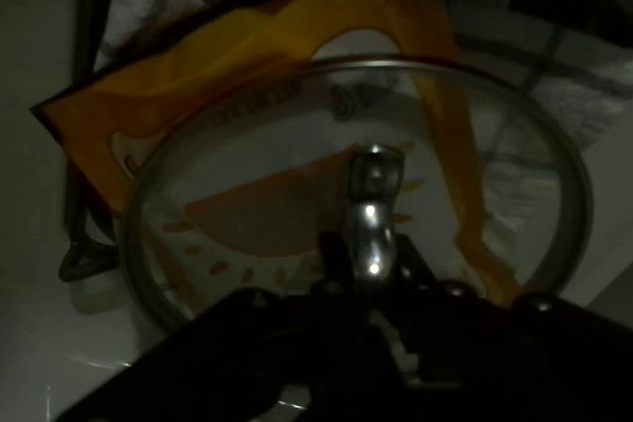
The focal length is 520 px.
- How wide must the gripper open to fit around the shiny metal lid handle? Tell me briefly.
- My estimate is 1.5 cm.
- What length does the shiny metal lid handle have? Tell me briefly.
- It measures roughly 4.7 cm.
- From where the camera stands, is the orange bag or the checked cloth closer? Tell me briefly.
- The orange bag is closer to the camera.
